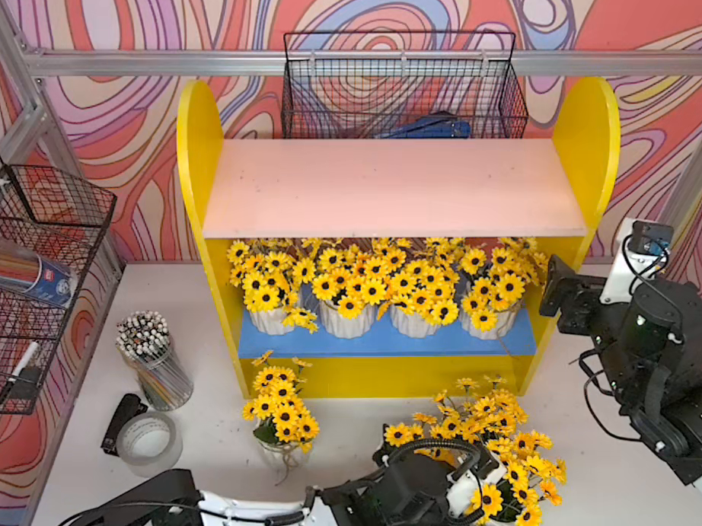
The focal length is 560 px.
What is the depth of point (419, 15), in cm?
88.5
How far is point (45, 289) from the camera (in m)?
0.76
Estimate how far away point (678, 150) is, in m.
1.06
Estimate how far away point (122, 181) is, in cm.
109.4
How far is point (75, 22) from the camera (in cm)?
87.3
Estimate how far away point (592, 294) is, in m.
0.59
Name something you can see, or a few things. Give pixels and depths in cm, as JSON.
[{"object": "blue item in rear basket", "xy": [445, 125], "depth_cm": 89.6}]
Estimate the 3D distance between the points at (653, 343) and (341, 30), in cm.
69.3
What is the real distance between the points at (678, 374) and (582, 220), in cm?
29.1
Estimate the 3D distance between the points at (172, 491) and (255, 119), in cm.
73.4
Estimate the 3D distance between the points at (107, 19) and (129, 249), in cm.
48.8
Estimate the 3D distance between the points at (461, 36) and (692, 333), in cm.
65.7
